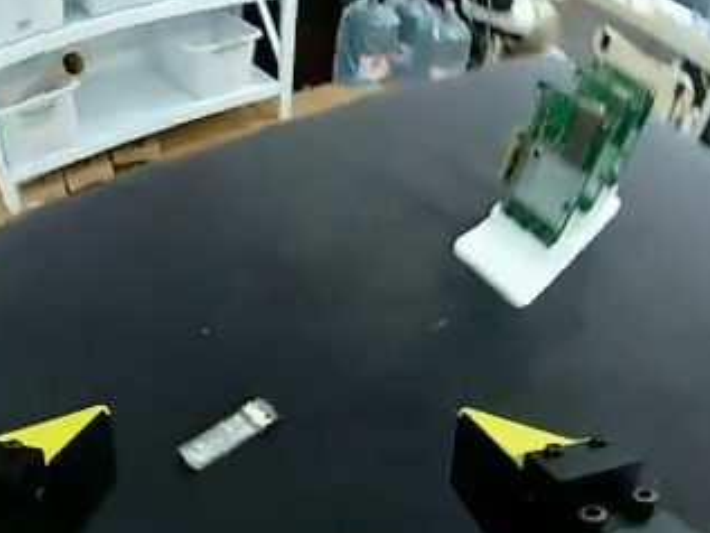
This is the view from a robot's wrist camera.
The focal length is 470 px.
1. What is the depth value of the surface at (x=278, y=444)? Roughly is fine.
25 centimetres
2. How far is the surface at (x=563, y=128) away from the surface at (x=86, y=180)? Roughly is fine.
155 centimetres
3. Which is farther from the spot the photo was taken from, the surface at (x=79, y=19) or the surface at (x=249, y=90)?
the surface at (x=249, y=90)
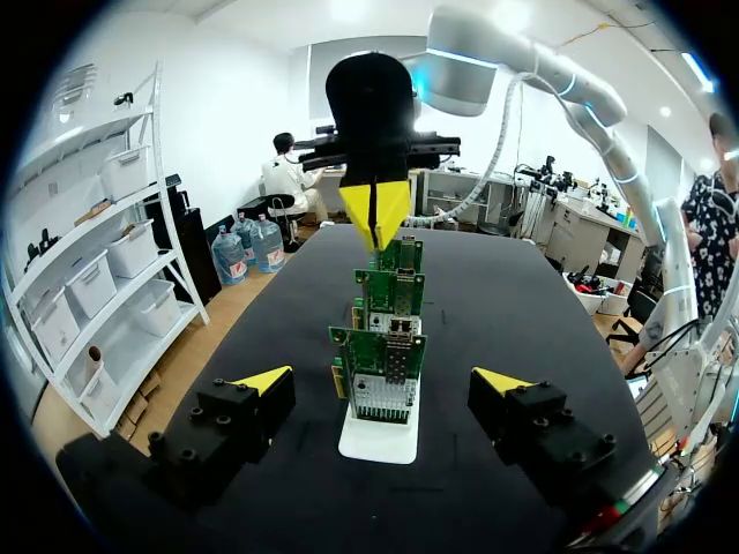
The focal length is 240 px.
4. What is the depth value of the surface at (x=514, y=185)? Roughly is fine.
212 centimetres
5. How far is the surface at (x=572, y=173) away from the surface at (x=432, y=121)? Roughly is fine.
168 centimetres
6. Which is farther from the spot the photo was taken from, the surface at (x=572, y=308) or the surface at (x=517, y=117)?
the surface at (x=517, y=117)
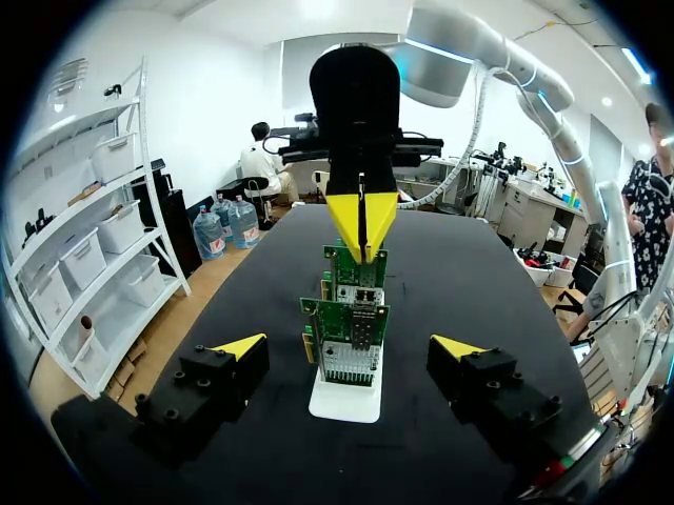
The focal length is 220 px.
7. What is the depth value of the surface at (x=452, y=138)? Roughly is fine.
242 centimetres
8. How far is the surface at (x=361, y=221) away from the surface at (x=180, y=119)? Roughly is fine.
244 centimetres
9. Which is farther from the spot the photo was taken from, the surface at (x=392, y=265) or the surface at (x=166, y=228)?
the surface at (x=166, y=228)
